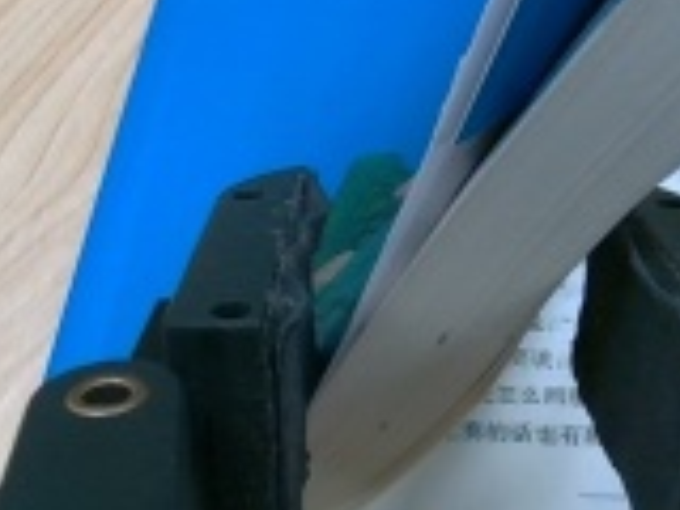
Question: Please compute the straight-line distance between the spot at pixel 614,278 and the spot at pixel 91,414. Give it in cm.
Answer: 5.2 centimeters

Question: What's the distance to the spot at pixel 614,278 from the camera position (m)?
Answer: 0.093 meters

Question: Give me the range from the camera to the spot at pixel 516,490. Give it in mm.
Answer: 150 millimeters

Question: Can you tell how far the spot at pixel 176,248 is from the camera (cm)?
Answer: 14.6 centimeters

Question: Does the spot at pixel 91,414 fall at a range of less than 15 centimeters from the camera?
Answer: yes

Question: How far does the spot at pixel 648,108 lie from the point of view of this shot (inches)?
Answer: 2.8 inches

